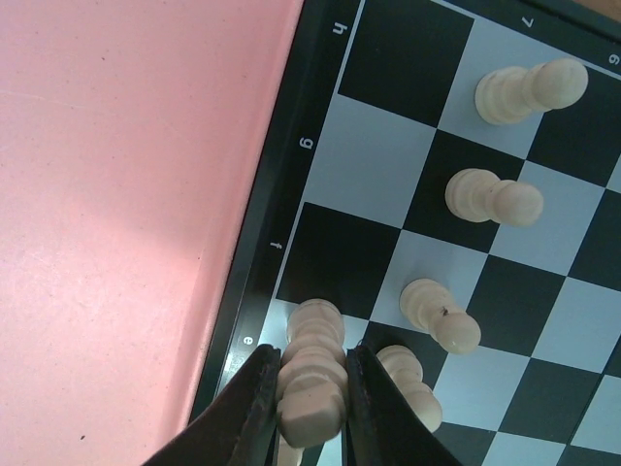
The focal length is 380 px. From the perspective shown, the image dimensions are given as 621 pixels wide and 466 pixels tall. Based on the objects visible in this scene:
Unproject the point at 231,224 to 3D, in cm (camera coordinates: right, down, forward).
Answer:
(-2.4, -0.2, 11.7)

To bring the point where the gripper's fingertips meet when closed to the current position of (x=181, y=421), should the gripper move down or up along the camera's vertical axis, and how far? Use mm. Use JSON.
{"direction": "down", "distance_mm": 34}

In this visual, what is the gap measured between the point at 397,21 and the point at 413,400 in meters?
0.10

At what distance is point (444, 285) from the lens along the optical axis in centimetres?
12.4

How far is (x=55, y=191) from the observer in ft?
0.38

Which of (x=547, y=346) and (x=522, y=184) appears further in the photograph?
(x=547, y=346)

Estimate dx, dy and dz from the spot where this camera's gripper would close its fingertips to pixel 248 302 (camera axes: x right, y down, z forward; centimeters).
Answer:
(-2.0, -1.2, 2.2)

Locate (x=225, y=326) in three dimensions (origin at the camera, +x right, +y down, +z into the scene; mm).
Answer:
(-27, 29, 119)

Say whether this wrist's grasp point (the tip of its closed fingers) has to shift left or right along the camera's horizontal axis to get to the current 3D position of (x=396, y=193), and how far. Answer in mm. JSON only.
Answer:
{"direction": "right", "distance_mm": 25}

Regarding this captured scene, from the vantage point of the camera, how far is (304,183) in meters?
0.11

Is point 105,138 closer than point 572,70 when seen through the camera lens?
No

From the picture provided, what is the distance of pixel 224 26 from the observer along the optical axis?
0.11m

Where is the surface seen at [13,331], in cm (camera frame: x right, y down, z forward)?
(-9.8, 3.2, 12.3)

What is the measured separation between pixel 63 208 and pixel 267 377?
0.09 m

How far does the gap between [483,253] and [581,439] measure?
0.09 metres

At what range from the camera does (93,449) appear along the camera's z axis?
0.447 feet

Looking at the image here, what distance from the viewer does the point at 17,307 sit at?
0.12 metres

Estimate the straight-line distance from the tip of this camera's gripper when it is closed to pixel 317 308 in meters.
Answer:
0.02

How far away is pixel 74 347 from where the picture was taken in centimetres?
12.7

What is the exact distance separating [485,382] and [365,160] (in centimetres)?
9.1

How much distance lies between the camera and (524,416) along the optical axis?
0.14 m

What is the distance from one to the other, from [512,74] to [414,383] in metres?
0.09

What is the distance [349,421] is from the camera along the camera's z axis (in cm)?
7.8

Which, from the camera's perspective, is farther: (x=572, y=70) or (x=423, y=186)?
(x=423, y=186)

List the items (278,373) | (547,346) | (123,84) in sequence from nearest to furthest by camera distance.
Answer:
(278,373) < (123,84) < (547,346)

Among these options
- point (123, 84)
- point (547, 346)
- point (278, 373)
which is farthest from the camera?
point (547, 346)
